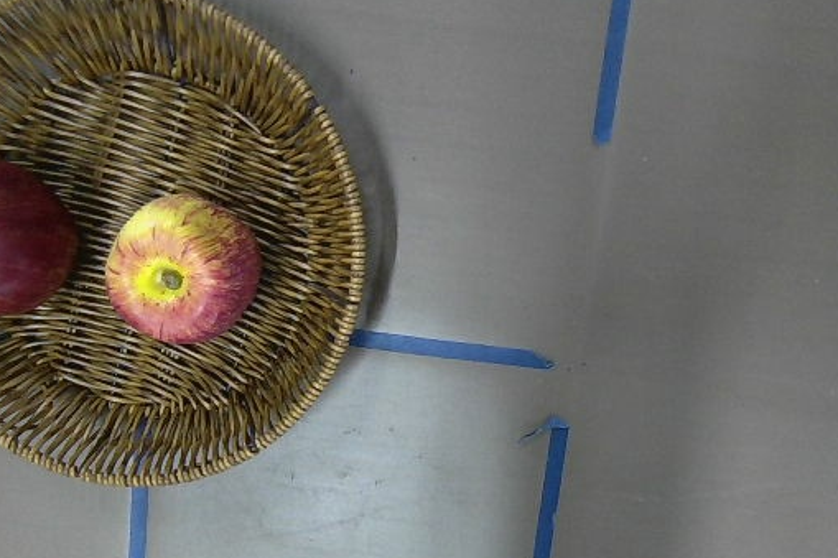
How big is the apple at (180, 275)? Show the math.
Physical span ≈ 6.9 cm
Opposite edges: (151, 335), (216, 204)
Span in the image = √((216 - 151)² + (335 - 204)²) = 146 px
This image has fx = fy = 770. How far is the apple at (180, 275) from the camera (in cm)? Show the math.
Distance from the camera = focal length × physical span / span in the image = 770 × 6.9 / 146 = 36.4 cm
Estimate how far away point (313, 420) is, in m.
0.439
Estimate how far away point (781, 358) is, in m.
0.425
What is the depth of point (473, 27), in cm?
39.7
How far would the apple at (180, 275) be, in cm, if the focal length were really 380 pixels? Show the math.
Distance from the camera = focal length × physical span / span in the image = 380 × 6.9 / 146 = 18.0 cm
